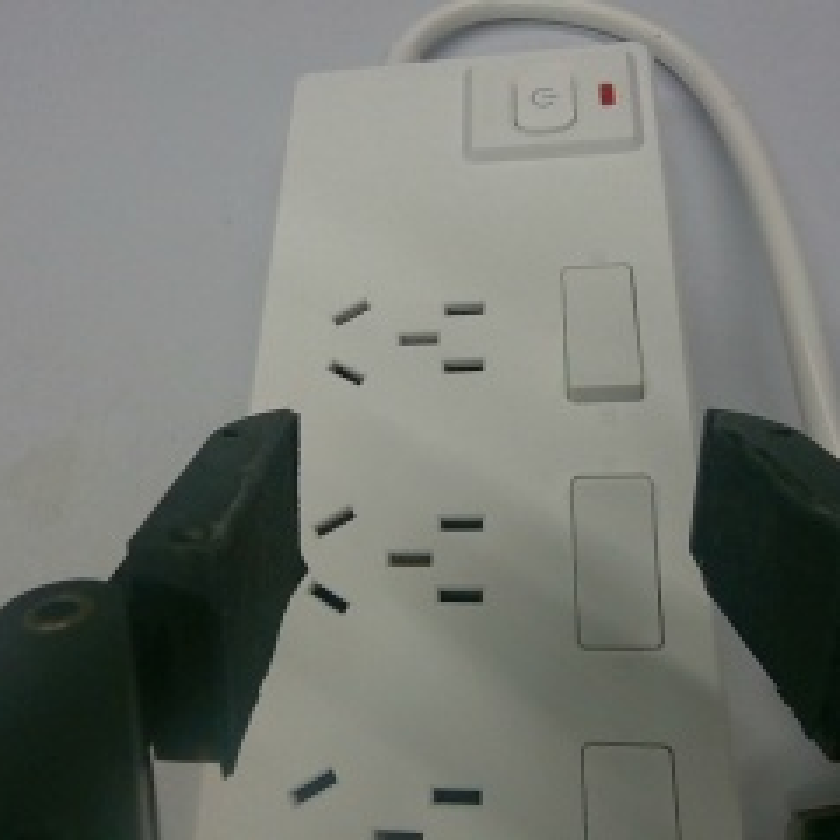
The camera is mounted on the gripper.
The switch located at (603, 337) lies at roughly 14.3 cm from the camera.
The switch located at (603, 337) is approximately 1.3 cm in width.
